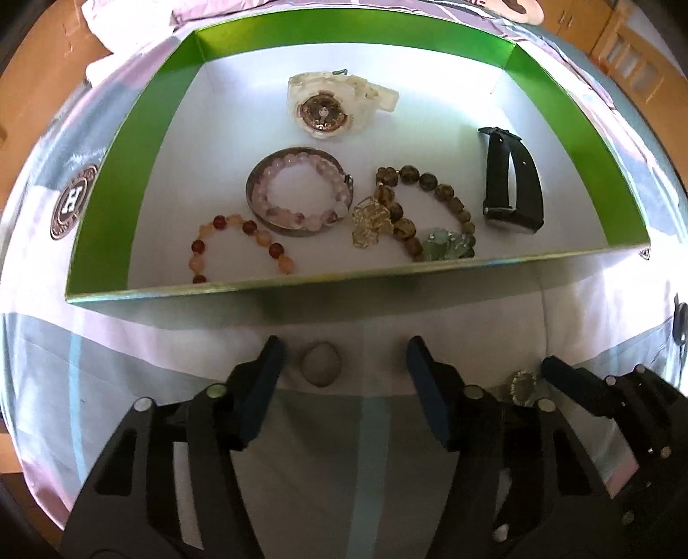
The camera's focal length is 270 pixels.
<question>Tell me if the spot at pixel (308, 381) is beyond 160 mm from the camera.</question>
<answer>No.</answer>
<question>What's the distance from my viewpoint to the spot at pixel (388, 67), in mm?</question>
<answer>Close to 175 mm.</answer>
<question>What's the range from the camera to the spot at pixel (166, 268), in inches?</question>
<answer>Its depth is about 5 in.</answer>
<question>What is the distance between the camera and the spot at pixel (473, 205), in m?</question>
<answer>That's 0.15 m.</answer>
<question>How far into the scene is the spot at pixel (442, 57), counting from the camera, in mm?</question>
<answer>About 161 mm.</answer>
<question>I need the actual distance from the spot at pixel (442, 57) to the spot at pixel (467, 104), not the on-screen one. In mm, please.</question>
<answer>roughly 50 mm</answer>
